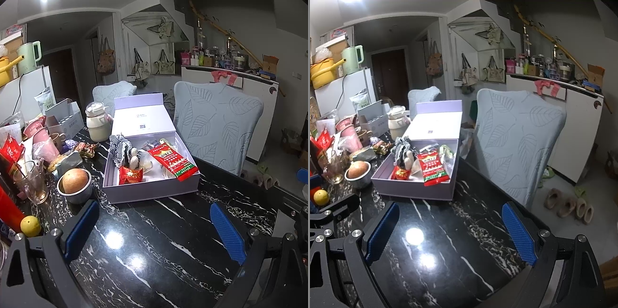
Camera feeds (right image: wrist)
What's the depth of the open lavender gift box at [416, 187] in this frame?
A. 0.332 m
B. 0.183 m
=> A.
depth from camera for the long red snack packet at [433, 168]
A. 0.349 m
B. 0.199 m
=> A.
Camera distance of the point at [462, 88]?
A. 2.113 m
B. 1.126 m
=> A.
Measured from the camera, is the point at [432, 163] farther than the point at [472, 175]?
A. Yes
B. No
=> B.
Camera distance of the little red pouch at [401, 174]?
A. 0.819 m
B. 0.385 m
=> B.
What's the depth to the point at [369, 71]?
A. 1.644 m
B. 0.437 m
C. 0.847 m
=> C.
